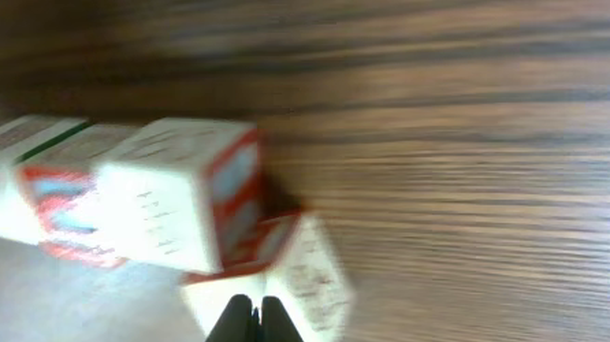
The large pale block @ x=179, y=174 is roughly 1.6 inches across.
